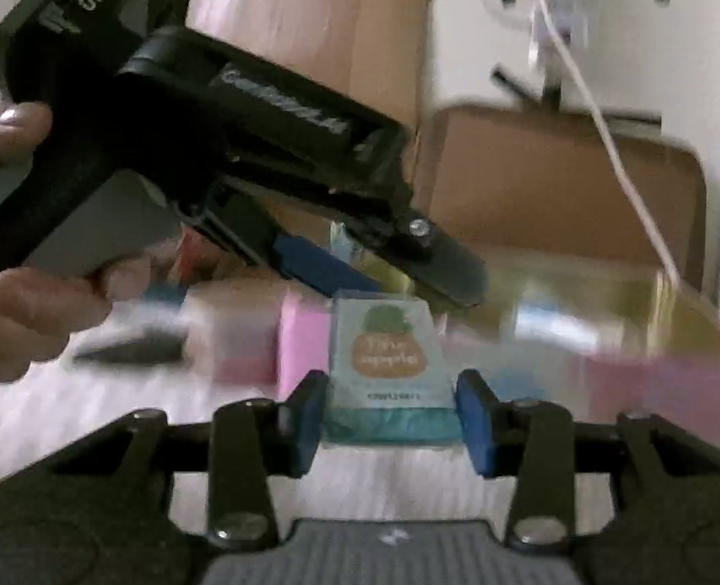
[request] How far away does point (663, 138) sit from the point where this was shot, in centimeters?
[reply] Roughly 51.4 cm.
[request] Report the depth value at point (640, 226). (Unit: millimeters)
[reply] Roughly 506 mm.
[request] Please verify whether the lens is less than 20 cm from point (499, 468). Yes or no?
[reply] Yes.
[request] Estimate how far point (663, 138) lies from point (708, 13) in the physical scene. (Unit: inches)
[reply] Roughly 7.5 in.
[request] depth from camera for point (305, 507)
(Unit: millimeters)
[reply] Roughly 213 mm.
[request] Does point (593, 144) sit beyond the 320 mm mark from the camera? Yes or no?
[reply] Yes.
